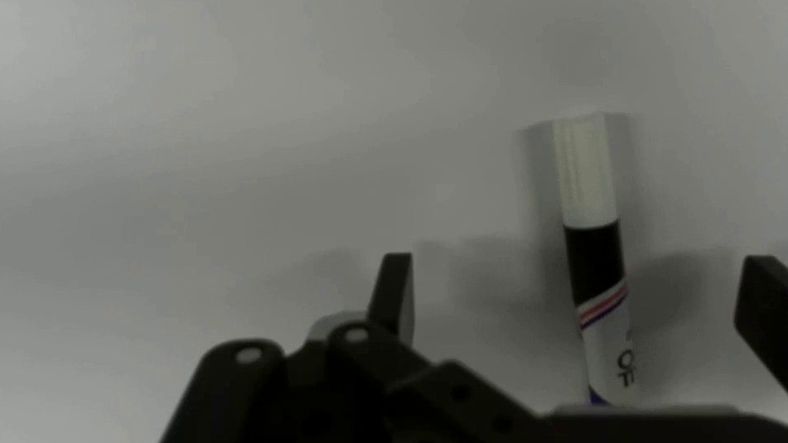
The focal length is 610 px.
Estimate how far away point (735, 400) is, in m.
0.190
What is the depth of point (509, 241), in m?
0.180
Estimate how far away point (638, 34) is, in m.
0.164
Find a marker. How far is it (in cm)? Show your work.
Pixel: (582, 142)
Edge pixels: (568, 265), (622, 258)
Span in the image = √((622 - 568)² + (265 - 258)²) = 54 px
Real span ≈ 1.4 cm
Depth = focal length × real span / span in the image = 610 × 1.4 / 54 = 15.8 cm
